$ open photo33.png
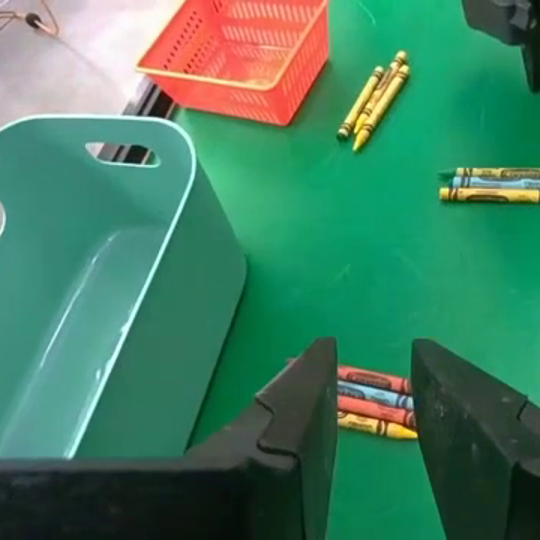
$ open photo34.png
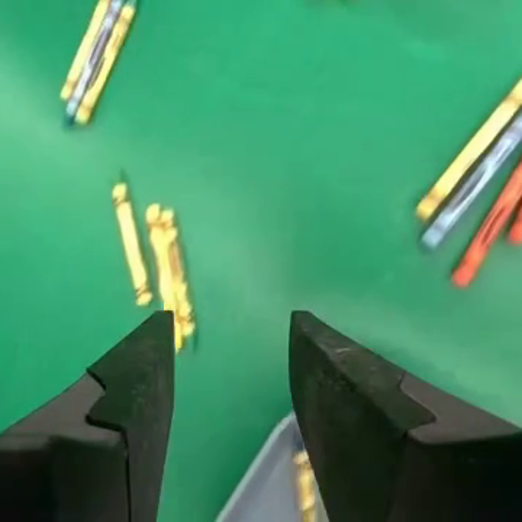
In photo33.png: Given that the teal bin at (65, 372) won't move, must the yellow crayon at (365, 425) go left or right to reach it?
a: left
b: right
a
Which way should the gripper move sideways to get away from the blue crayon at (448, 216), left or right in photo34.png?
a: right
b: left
b
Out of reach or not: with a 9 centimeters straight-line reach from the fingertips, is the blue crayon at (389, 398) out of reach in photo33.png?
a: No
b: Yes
b
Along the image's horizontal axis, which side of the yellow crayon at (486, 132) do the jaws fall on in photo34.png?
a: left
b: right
a
